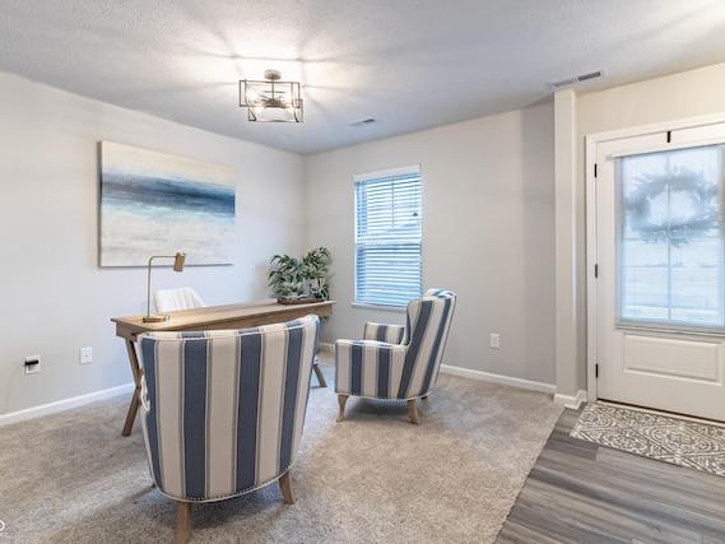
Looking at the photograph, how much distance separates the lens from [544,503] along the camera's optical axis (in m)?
1.81

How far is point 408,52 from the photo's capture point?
2.43m

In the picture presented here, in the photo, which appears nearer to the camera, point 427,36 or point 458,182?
point 427,36

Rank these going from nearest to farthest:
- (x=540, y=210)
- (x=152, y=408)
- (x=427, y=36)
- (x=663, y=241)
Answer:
1. (x=152, y=408)
2. (x=427, y=36)
3. (x=663, y=241)
4. (x=540, y=210)

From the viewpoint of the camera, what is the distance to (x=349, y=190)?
4607mm

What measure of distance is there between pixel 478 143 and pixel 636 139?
4.21 ft

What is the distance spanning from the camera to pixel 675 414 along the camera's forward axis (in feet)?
8.86

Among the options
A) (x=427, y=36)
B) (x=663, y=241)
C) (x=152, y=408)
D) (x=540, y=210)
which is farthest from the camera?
(x=540, y=210)

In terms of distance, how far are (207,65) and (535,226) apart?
2.86 metres

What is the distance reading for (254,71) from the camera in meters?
2.72

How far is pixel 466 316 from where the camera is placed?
374 centimetres

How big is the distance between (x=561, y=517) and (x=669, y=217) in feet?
7.36

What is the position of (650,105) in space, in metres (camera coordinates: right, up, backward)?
(2.15, 1.25, -2.75)

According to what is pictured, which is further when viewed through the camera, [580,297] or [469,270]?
[469,270]

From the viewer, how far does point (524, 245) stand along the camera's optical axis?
3.38 metres

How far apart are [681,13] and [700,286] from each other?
1.74 metres

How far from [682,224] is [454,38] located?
2.07 m

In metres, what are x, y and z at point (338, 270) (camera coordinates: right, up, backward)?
(-0.29, 0.02, -4.75)

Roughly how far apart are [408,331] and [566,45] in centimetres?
209

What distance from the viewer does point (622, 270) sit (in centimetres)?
289

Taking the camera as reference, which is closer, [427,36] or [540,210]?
[427,36]

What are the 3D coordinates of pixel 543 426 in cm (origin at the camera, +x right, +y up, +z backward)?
(128, -109, -263)

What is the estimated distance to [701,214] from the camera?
8.41ft
